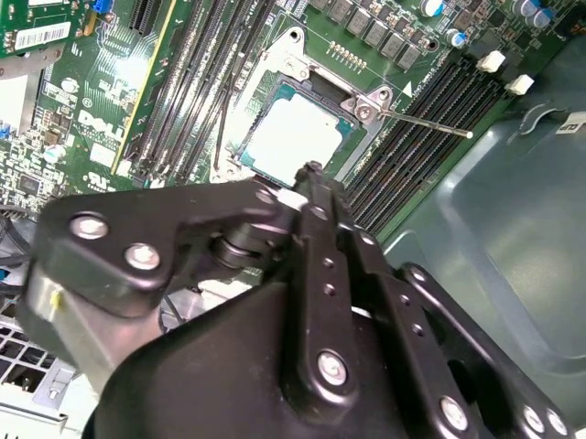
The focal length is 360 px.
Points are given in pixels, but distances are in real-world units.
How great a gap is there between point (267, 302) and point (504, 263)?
0.125m

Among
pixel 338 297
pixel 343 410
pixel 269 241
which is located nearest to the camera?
pixel 343 410

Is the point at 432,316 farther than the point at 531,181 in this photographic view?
No

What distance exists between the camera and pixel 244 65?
0.188 meters

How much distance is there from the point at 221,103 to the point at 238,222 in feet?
0.382

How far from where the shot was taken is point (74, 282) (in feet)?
0.219

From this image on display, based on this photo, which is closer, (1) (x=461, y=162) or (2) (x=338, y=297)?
(2) (x=338, y=297)

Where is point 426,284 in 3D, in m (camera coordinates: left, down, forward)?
(-0.044, 0.022, 0.118)

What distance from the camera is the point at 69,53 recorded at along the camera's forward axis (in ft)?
0.612

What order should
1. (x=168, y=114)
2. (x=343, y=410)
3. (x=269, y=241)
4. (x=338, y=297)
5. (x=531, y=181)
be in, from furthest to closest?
(x=168, y=114)
(x=531, y=181)
(x=269, y=241)
(x=338, y=297)
(x=343, y=410)

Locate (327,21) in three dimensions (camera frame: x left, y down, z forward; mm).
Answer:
(-17, -96, 177)

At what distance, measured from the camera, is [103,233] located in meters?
0.072

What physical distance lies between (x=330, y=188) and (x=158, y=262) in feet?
0.309

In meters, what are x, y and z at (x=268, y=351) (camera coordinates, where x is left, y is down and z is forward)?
(0.005, 0.026, 0.071)

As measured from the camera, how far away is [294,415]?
0.200 feet

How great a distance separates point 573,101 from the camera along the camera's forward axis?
0.537 feet

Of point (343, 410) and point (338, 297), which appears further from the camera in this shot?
point (338, 297)

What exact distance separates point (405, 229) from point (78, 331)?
0.676 feet

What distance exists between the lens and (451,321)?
0.347 ft

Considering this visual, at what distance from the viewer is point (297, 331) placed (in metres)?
0.071

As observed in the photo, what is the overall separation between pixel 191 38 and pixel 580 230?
0.623ft

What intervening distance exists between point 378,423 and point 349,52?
0.170 m

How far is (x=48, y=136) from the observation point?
208 millimetres
